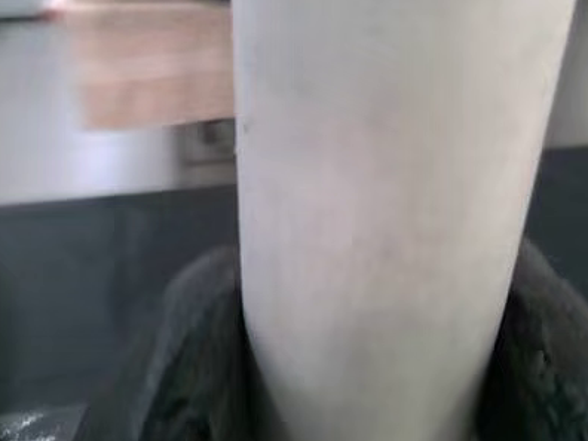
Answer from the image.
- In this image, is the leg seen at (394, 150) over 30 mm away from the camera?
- Yes.
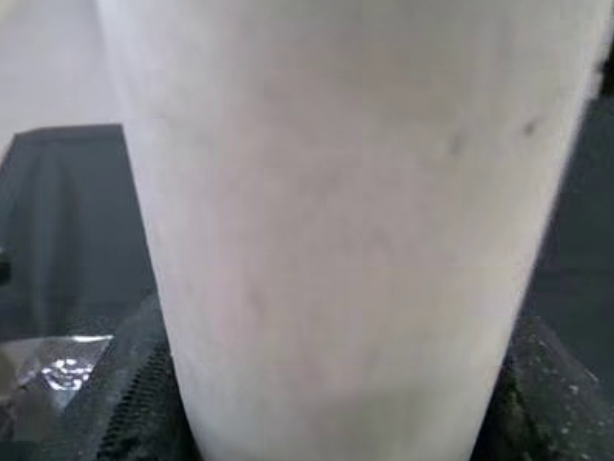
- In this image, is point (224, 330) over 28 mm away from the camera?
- Yes.
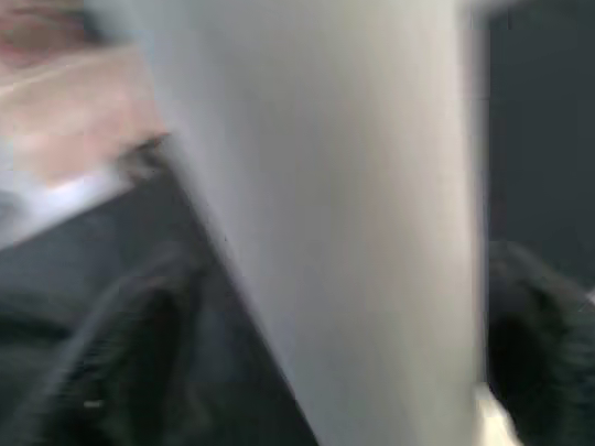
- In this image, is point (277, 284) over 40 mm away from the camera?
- Yes.
